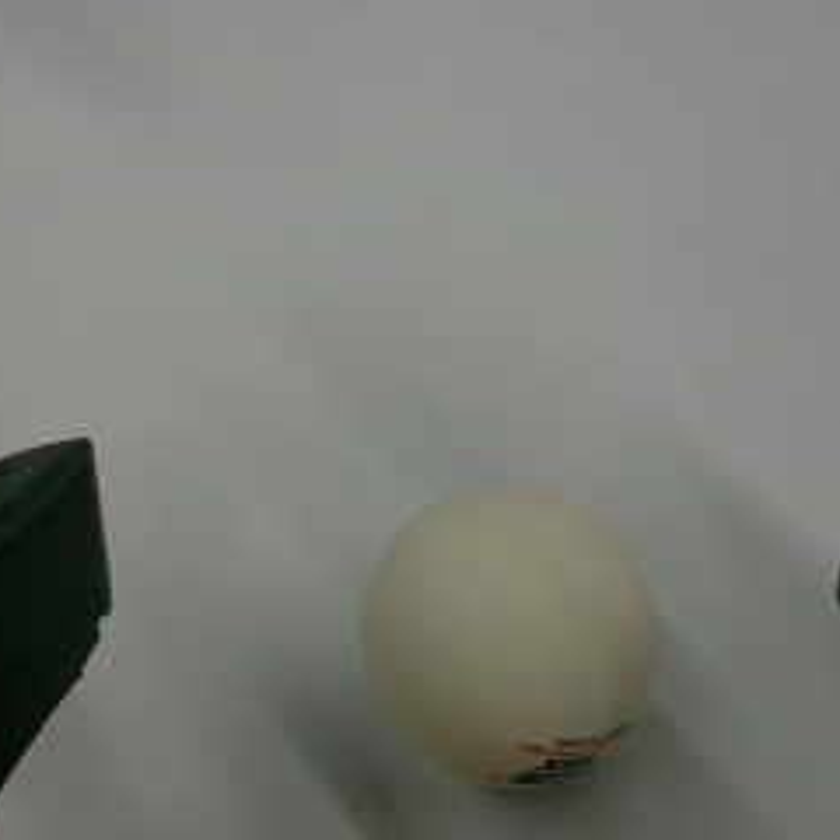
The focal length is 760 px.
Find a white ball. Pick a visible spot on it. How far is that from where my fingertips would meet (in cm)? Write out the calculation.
Where the fingertips would meet: pixel (468, 463), depth ≈ 11.2 cm
White ball: pixel (509, 621), depth ≈ 9.0 cm
Forward = object depth - fingertip depth = 9.0 - 11.2 = -2.2 cm
Right of the fingertips ≈ 0.3 cm
Down from the fingertips ≈ 1.8 cm
Straight-line distance = √(forward² + right² + down²) = √((-2.2)² + 0.3² + 1.8²) = 2.9 cm
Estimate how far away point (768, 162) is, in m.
0.189
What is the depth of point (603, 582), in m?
0.095
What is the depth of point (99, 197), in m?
0.170
